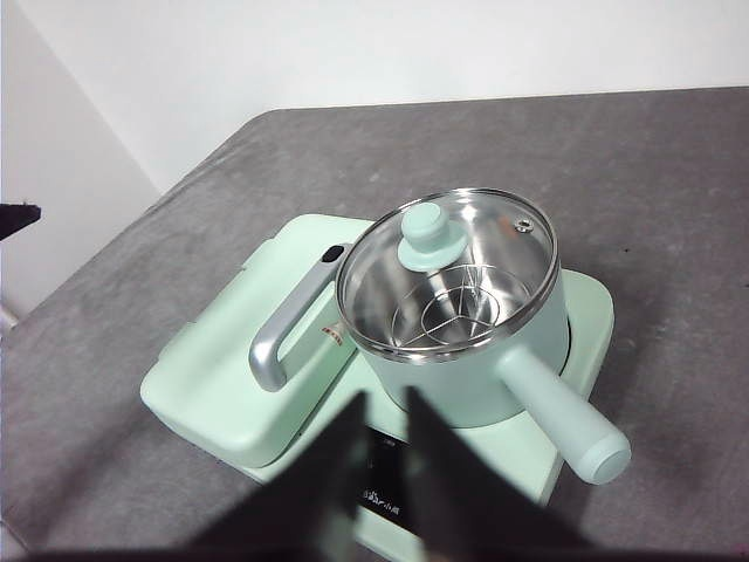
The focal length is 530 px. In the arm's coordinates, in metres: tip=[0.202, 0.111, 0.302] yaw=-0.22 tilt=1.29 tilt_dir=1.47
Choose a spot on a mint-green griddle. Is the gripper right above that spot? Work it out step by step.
Mint-green griddle: at (201, 389)
Where the gripper would land: below the picture
Error right in the picture ≈ -0.229 m
Error up in the picture ≈ 0.207 m
Picture right, in the arm's axes = (cos(yaw), sin(yaw)) = (cos(-0.22), sin(-0.22)) = (0.976, -0.218)
Picture up, in the arm's axes = (-sin(yaw), cos(yaw)) = (0.218, 0.976)
Move = error right × picture right + error up × picture up = -0.229 × (0.976, -0.218) + 0.207 × (0.218, 0.976) = (-0.178, 0.252) m
New position = tip + move = (0.202, 0.111) + (-0.178, 0.252) = (0.024, 0.363) m
Length of the move = √((-0.178)² + 0.252²) = 0.309 m
Lined up (within 0.02 m)? 0.309 ≥ 0.02, so no
